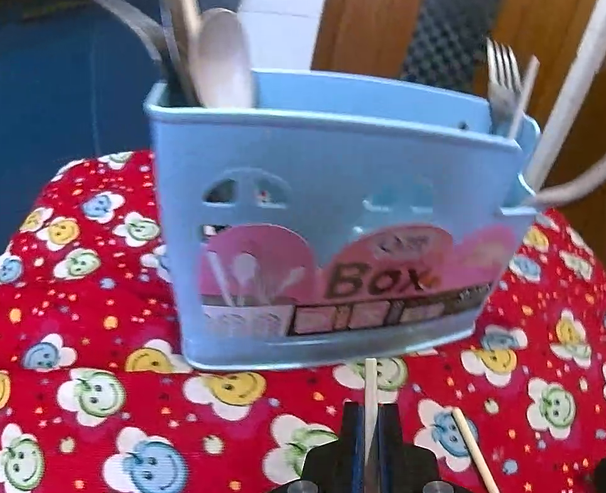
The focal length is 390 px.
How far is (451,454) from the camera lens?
15.9 cm

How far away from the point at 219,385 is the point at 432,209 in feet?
0.410

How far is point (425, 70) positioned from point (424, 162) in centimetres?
124.8

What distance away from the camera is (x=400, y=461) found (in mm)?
81

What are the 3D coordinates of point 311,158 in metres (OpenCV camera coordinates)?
(0.002, -0.030, 0.132)

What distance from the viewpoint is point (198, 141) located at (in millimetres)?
123

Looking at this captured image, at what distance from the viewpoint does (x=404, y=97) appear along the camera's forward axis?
0.612 ft

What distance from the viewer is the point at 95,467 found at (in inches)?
5.34

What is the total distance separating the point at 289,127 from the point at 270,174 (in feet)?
0.061

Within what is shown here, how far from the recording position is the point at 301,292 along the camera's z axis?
0.171 m

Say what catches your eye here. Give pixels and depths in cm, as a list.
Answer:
- blue utensil holder [333, 235]: 15.2 cm

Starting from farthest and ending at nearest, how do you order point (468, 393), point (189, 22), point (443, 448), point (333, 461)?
point (468, 393)
point (443, 448)
point (189, 22)
point (333, 461)

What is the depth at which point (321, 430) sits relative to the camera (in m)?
0.160

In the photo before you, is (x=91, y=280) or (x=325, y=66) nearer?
(x=91, y=280)

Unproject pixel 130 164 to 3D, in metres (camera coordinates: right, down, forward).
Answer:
(-0.173, -0.086, 0.355)

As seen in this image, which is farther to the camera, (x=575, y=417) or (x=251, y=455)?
(x=575, y=417)

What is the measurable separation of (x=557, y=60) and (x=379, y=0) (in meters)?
0.638

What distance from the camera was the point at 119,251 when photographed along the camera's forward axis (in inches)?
10.52
